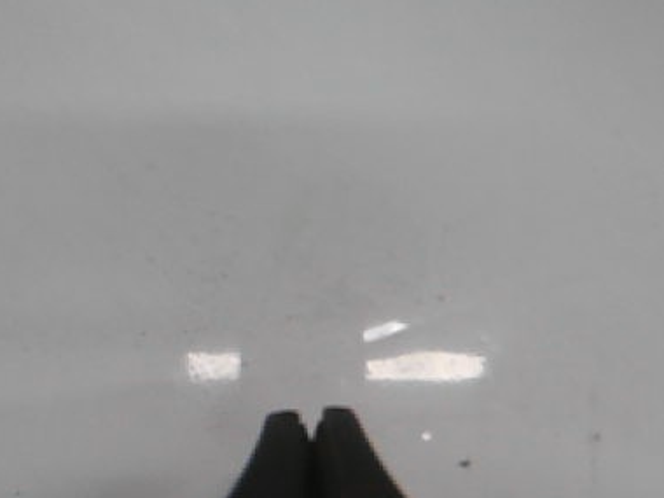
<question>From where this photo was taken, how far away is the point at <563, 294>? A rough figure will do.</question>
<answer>That's 16 cm.</answer>
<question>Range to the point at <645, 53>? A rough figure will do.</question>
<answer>About 16 cm.</answer>
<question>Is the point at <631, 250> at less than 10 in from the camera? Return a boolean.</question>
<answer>true</answer>
